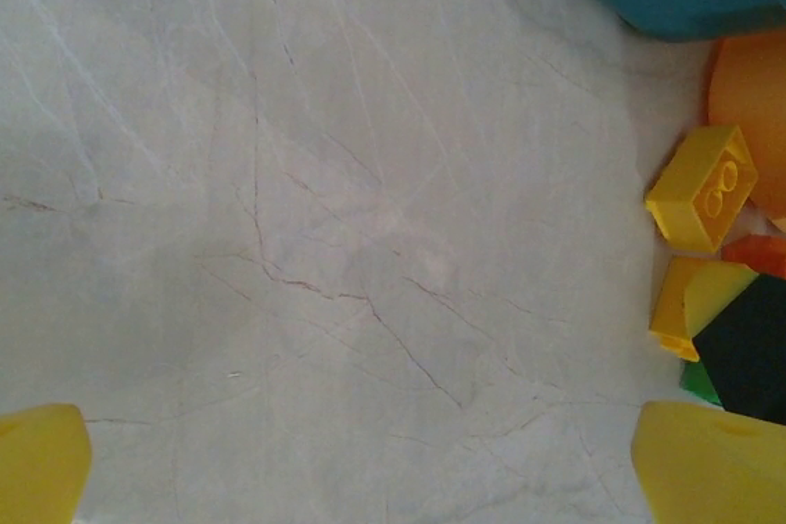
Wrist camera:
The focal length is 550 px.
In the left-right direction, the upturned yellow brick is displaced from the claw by 14.7 cm to the right.
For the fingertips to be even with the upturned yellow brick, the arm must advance 14.5 cm.
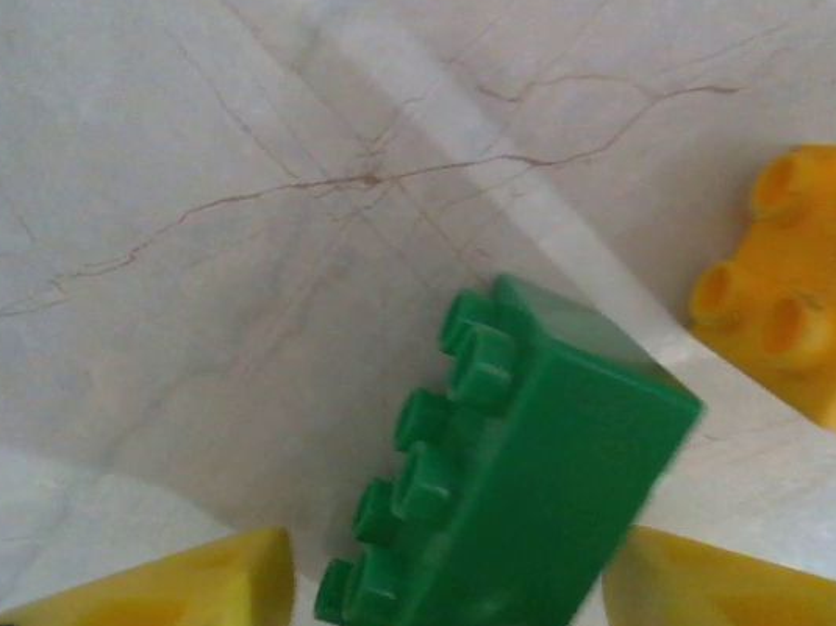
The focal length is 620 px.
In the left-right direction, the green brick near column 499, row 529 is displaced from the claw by 0.5 cm to the right.
